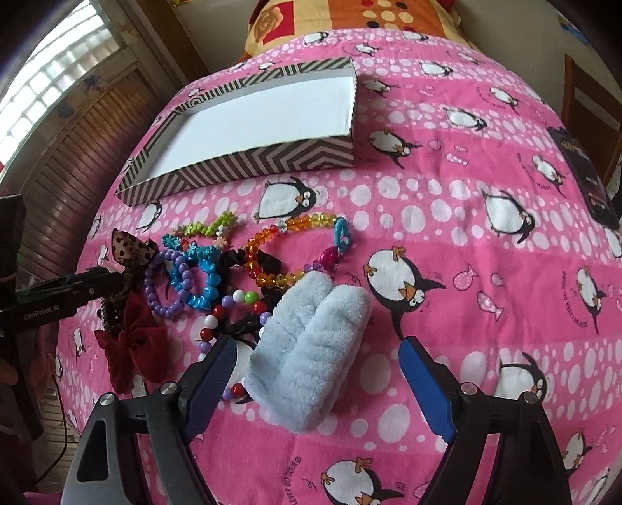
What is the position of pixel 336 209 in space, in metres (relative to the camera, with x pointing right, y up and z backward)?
(0.018, 0.051, -0.179)

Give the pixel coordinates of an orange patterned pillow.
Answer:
(350, 19)

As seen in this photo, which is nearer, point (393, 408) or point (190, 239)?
point (393, 408)

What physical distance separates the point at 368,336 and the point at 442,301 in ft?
0.17

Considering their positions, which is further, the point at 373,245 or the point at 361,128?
the point at 361,128

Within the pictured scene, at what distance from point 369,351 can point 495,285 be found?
97 mm

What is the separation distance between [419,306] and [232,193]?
0.19 meters

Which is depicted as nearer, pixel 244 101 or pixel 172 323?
pixel 172 323

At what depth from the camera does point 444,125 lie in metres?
0.19

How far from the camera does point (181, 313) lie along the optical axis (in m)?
0.18

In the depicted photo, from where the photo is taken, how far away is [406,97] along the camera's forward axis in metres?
0.22

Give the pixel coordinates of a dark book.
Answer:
[586, 171]

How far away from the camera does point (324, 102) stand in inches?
9.65

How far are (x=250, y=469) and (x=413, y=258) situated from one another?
182 mm

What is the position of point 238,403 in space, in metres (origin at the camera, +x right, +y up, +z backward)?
(-0.050, -0.086, -0.140)

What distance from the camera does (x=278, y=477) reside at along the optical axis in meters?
0.11

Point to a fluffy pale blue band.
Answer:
(311, 338)

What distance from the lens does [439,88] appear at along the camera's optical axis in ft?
0.71

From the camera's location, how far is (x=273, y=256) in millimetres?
176

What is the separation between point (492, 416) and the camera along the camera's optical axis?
4.9 cm
